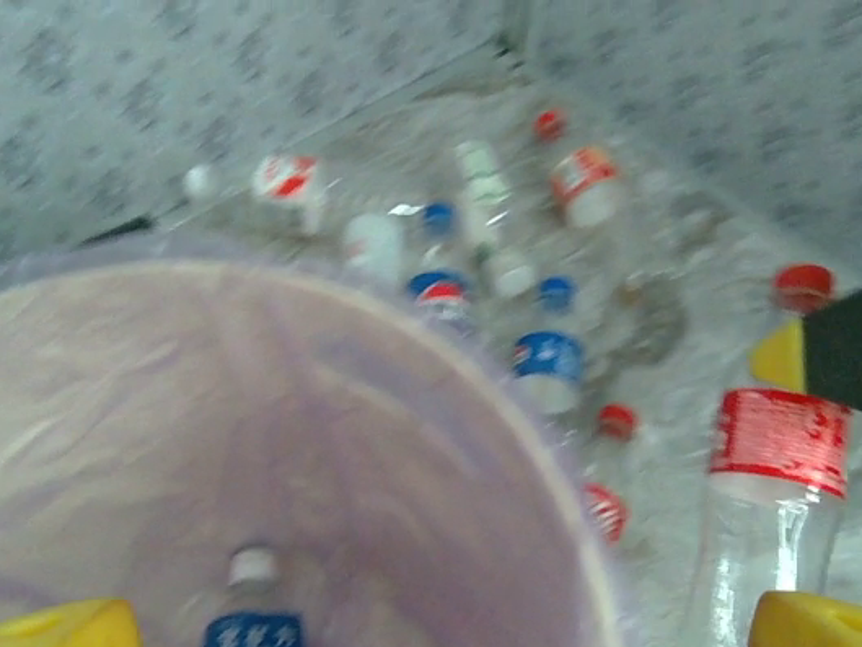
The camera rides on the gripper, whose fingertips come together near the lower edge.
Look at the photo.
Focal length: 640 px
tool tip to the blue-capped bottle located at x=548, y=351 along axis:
39.5 centimeters
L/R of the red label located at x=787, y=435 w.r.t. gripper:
right
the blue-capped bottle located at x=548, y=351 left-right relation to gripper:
right
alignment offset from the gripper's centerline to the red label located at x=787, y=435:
16.3 centimeters to the right, 7.5 centimeters down
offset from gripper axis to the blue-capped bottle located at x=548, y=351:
8.5 centimeters to the right, 11.4 centimeters down
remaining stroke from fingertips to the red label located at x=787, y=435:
19.3 centimeters
